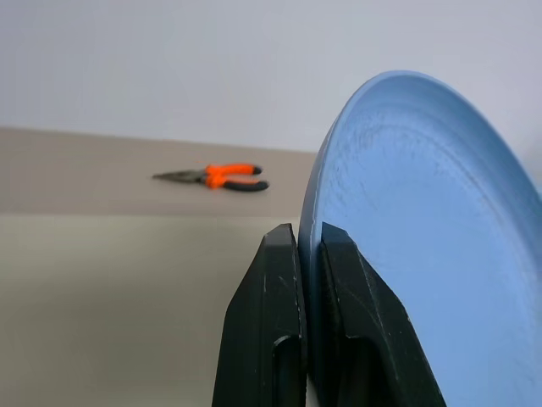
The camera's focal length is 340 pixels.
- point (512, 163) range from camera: 197 mm.
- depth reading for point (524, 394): 153 mm.
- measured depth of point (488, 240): 188 mm.
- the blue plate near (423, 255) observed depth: 147 mm.
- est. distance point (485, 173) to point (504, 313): 80 mm.
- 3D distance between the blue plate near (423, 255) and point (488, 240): 70 mm.
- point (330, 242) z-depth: 78 mm.
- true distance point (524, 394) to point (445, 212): 90 mm.
